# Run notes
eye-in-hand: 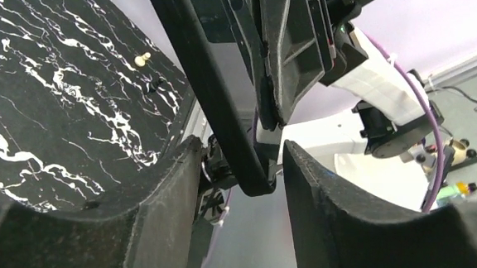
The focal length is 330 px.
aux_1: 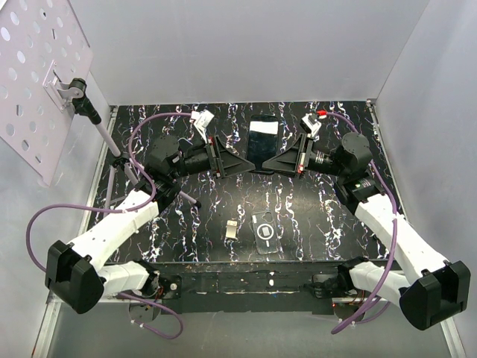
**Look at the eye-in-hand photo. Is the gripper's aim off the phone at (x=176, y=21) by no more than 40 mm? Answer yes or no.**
No

